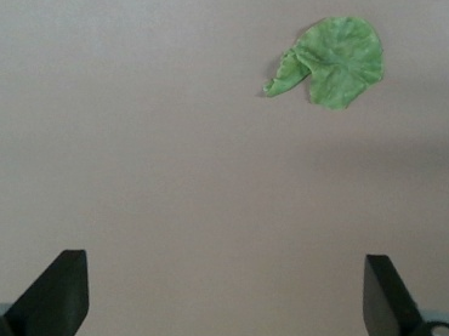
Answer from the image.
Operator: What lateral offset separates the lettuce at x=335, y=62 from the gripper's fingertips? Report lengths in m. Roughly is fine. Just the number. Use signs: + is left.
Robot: -0.11
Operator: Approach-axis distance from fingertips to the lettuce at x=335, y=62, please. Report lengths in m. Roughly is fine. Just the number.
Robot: 0.42
